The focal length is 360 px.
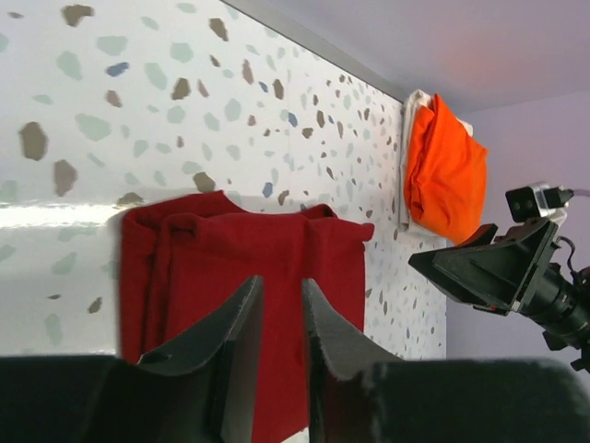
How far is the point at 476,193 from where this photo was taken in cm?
64.1

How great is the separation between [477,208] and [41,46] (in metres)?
0.655

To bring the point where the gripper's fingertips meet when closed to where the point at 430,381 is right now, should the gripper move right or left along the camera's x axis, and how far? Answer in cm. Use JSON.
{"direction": "right", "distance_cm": 2.0}

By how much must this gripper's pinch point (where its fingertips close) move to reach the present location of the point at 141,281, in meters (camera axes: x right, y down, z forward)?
(-0.094, 0.012, 0.082)

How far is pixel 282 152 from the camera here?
350mm

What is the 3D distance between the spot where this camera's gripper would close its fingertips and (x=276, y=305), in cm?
1.8

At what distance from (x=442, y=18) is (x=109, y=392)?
1.461 feet

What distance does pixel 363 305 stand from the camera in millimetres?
426

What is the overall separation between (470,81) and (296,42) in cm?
34.9

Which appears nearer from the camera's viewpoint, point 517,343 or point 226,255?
point 226,255

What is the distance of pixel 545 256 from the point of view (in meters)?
0.344

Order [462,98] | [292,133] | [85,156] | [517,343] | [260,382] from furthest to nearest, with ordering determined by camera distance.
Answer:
[517,343] > [462,98] > [292,133] > [85,156] > [260,382]

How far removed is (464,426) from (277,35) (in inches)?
14.63

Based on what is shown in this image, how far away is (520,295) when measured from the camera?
337mm

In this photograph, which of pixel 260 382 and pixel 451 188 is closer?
pixel 260 382

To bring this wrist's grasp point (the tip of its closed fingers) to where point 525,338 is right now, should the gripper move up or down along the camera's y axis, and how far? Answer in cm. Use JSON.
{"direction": "down", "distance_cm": 20.2}

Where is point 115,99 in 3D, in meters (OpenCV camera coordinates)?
(-0.117, -0.079, 0.224)

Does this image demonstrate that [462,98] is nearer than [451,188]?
No

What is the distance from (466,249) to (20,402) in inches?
14.29

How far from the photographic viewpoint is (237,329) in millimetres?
90

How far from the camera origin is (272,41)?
337 mm

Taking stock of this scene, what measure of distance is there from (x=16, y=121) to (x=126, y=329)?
0.435ft

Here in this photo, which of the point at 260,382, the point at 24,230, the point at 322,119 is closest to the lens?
the point at 260,382

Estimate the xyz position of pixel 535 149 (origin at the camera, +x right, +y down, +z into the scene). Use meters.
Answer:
(0.461, -0.147, 0.700)

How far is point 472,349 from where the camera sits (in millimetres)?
766

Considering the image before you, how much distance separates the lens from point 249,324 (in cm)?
9.3

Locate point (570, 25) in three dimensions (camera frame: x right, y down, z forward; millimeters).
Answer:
(305, -226, 404)
